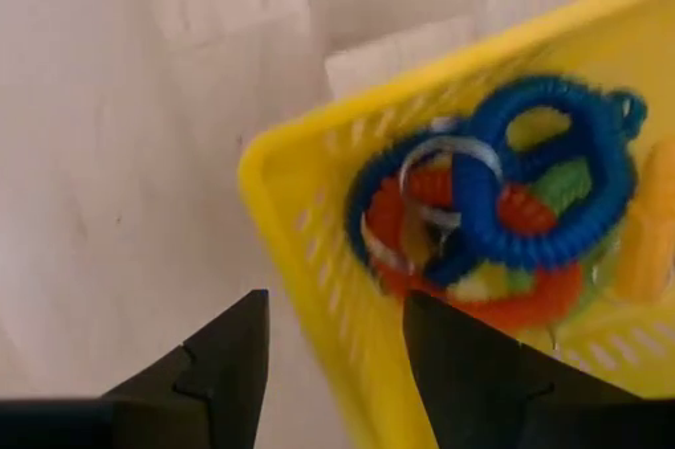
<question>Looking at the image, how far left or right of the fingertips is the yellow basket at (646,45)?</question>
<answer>right by 9.1 centimetres</answer>
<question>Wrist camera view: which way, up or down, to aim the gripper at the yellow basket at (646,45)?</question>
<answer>up</answer>
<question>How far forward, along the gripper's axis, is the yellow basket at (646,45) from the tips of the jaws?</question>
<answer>4.2 centimetres</answer>
